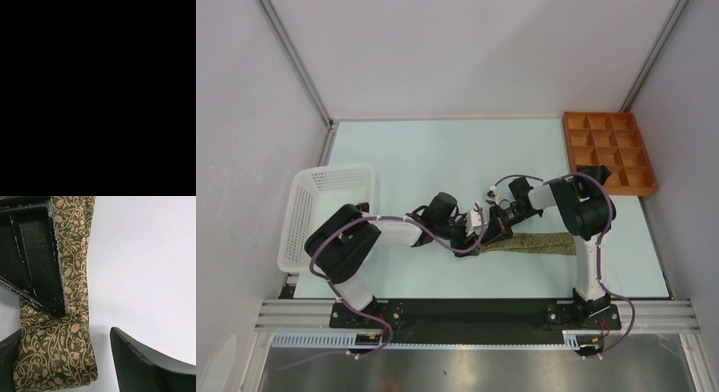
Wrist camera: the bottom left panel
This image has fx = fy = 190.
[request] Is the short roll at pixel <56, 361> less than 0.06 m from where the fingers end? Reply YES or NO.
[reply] YES.
